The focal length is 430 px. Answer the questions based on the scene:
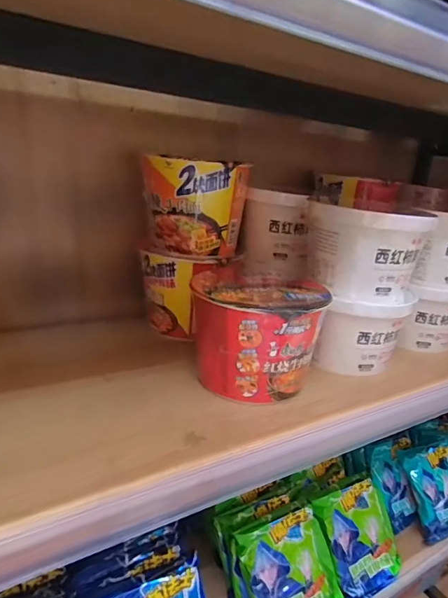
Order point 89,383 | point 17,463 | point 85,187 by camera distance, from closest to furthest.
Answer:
point 17,463 → point 89,383 → point 85,187

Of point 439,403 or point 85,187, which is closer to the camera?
point 439,403

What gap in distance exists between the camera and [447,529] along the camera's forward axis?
0.652m

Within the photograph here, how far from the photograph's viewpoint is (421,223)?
0.441 metres

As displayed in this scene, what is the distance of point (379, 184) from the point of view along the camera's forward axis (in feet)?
2.089

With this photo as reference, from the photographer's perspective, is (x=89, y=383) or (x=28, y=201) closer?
(x=89, y=383)

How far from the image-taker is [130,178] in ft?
1.920

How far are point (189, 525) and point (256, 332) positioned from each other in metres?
0.426

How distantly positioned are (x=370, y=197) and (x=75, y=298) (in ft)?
1.451

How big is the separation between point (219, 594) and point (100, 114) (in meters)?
0.633

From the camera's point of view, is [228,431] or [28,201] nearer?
[228,431]

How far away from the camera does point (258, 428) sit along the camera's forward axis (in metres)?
0.393

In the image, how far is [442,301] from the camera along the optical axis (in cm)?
55.2

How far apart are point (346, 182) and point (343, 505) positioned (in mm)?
475

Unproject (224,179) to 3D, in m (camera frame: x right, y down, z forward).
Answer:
(0.002, -0.135, 0.506)

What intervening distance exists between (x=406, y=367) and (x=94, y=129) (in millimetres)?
489

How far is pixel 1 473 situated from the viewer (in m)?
0.337

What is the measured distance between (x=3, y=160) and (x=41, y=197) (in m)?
0.053

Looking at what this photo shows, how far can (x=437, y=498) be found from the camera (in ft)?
2.209

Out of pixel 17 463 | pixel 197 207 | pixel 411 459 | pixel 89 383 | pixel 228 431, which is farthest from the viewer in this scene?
pixel 411 459

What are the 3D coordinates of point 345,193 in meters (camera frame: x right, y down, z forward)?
(0.182, -0.154, 0.641)

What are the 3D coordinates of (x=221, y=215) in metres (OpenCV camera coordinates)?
(-0.001, -0.098, 0.525)

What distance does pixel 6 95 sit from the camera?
49.9 cm
